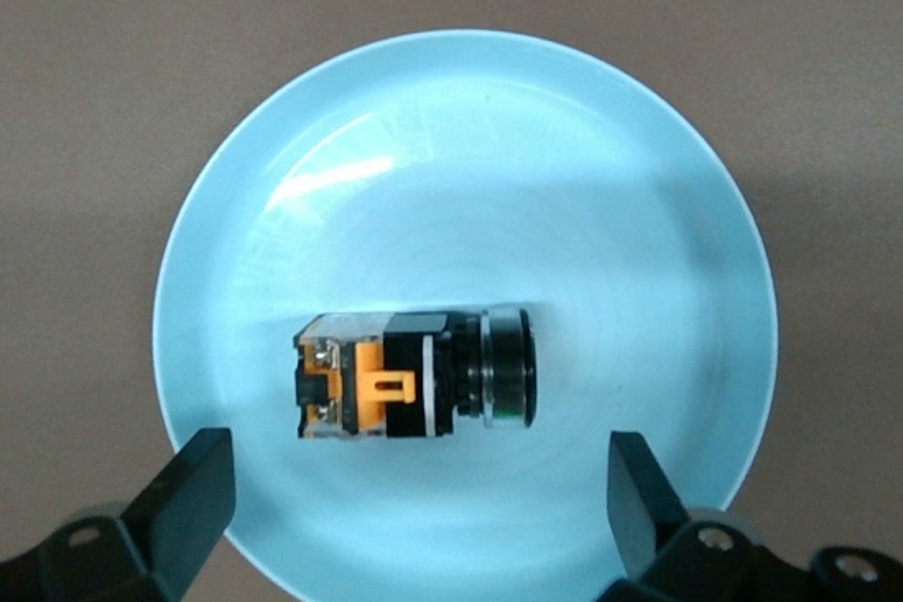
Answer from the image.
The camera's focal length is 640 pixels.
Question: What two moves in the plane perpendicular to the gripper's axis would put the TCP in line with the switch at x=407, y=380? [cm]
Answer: Shift 0.4 cm left and 2.0 cm up.

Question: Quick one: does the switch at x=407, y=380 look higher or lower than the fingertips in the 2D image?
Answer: In the 2D image, the switch at x=407, y=380 appears higher than the fingertips.

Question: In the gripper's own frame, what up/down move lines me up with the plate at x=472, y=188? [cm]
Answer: Go 7.1 cm up.

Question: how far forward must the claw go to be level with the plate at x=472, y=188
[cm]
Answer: 4.0 cm forward.

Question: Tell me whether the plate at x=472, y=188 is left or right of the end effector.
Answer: Confirmed: right.

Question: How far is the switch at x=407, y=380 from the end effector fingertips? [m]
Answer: 0.022 m from the fingertips.

